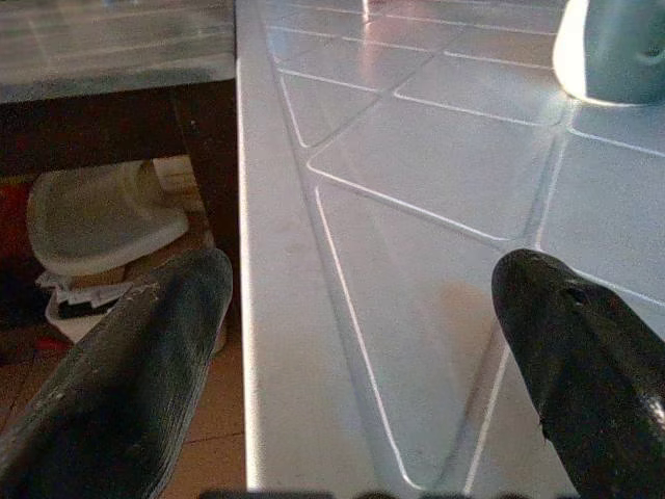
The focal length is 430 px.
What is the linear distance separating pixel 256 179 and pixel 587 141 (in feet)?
0.55

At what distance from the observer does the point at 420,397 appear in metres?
0.11

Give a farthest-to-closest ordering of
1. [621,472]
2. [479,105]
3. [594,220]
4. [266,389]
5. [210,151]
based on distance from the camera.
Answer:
[210,151] > [479,105] > [594,220] > [266,389] > [621,472]

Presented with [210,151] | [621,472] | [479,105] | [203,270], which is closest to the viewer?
[621,472]

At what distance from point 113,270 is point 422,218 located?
817mm

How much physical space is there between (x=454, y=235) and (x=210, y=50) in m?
0.31

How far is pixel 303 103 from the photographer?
0.27 meters

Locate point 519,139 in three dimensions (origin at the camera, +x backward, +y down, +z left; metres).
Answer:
(-0.218, -0.056, -0.094)

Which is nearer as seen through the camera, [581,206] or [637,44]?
[581,206]

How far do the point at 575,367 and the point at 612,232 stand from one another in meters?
0.11

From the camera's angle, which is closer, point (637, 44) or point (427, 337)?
point (427, 337)

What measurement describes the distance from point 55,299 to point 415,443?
930mm

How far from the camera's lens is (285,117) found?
250mm

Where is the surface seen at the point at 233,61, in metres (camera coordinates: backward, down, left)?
(-0.355, -0.158, 0.087)

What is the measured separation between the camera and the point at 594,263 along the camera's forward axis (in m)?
0.15

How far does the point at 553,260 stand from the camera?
9.5 cm

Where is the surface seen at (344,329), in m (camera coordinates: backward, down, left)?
(-0.128, 0.024, -0.002)

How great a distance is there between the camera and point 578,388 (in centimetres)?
7.1

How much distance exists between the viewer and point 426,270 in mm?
146

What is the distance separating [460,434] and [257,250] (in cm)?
9.5

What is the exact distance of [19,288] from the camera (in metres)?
0.91

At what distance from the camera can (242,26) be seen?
423 mm

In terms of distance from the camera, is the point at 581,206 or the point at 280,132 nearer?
the point at 581,206
